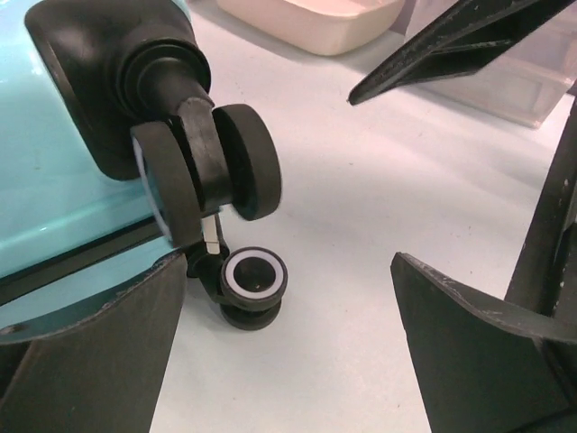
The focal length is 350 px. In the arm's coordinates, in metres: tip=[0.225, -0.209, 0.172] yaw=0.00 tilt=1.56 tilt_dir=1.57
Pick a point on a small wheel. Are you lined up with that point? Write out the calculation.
Small wheel: pixel (247, 320)
Spot straight below the gripper: (277, 371)
Offset right in the picture ≈ -0.025 m
Offset up in the picture ≈ 0.035 m
Picture right, in the arm's axes = (cos(yaw), sin(yaw)) = (cos(0.00), sin(0.00)) = (1.000, 0.000)
Picture up, in the arm's axes = (-sin(yaw), cos(yaw)) = (0.000, 1.000)
Move = offset right × picture right + offset up × picture up = -0.025 × (1.000, 0.000) + 0.035 × (0.000, 1.000) = (-0.025, 0.035) m
New position = tip + move = (0.225, -0.209) + (-0.025, 0.035) = (0.200, -0.174) m
Length of the move = √((-0.025)² + 0.035²) = 0.043 m
Lined up (within 0.02 m)? 0.043 ≥ 0.02, so no
